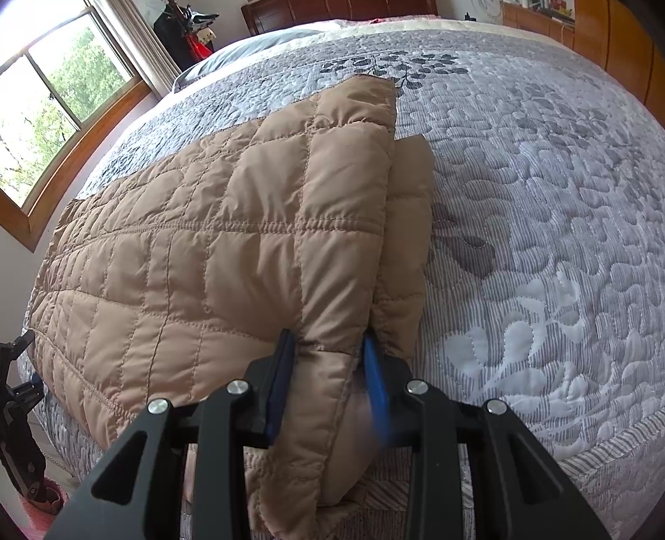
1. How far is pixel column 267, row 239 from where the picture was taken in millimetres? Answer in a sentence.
It's about 123 mm away.
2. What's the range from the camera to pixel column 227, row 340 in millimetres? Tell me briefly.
119 mm, roughly.
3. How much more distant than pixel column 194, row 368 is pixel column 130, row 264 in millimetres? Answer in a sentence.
Pixel column 130, row 264 is 27 mm farther back.
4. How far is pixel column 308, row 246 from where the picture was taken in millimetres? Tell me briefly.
Somewhere near 115 mm.
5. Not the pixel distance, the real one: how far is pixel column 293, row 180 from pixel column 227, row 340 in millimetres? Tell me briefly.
Somewhere around 85 mm.
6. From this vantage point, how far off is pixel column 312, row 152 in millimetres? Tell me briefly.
Close to 129 mm.
